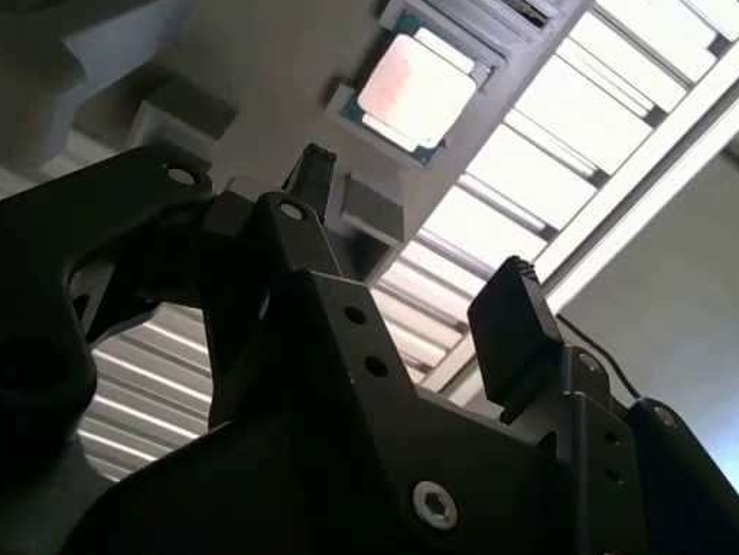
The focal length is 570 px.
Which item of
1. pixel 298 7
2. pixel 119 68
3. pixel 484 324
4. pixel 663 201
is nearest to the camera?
pixel 484 324

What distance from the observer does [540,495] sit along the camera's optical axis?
0.081 m

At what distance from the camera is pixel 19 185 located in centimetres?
30.3

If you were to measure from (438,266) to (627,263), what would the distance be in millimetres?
1109

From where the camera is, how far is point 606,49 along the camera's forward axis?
0.253 m

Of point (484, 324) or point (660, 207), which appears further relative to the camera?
point (660, 207)

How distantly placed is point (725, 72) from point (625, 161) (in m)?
0.059

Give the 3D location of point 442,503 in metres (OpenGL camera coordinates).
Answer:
(0.008, -0.025, -0.064)

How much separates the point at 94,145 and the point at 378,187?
5.70 inches

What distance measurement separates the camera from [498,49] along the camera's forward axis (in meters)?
0.245

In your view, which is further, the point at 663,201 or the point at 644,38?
the point at 663,201

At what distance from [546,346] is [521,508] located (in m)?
0.051

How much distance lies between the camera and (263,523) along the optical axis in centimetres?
6.4

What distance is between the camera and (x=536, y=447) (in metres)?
0.090

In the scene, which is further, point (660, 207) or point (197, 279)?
point (660, 207)

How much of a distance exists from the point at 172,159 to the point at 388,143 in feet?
0.549

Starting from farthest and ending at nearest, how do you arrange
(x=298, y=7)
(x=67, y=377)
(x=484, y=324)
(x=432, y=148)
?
(x=432, y=148) → (x=298, y=7) → (x=484, y=324) → (x=67, y=377)

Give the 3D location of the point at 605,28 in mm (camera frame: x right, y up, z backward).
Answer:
(107, 113, -248)

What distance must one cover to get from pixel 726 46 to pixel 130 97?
0.279 m

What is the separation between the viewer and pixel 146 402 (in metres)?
0.394

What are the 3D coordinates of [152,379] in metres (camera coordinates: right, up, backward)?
(-0.141, -0.066, -0.381)

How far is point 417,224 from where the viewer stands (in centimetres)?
30.0

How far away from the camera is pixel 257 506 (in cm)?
6.5
